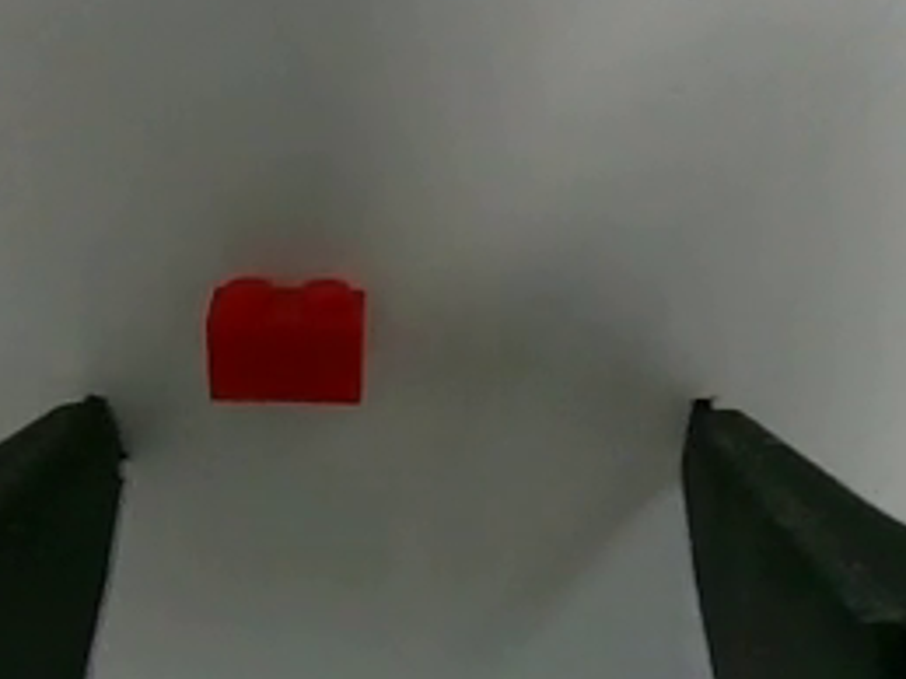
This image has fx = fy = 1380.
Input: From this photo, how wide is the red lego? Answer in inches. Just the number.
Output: 0.6
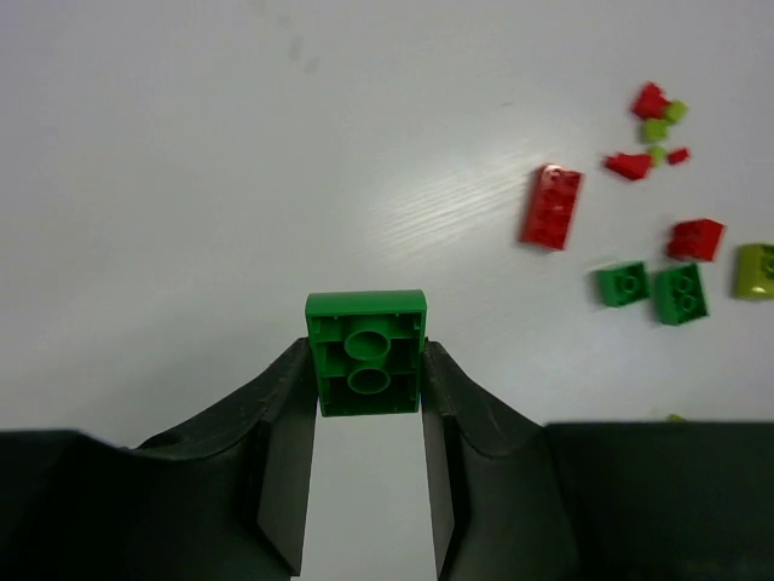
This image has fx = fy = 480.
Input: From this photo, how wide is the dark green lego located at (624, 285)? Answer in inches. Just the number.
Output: 1.5
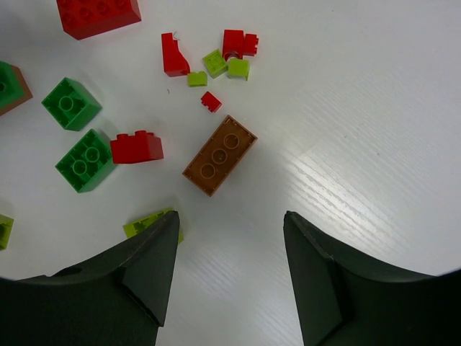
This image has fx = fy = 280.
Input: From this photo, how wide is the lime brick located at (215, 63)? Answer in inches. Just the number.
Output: 0.6
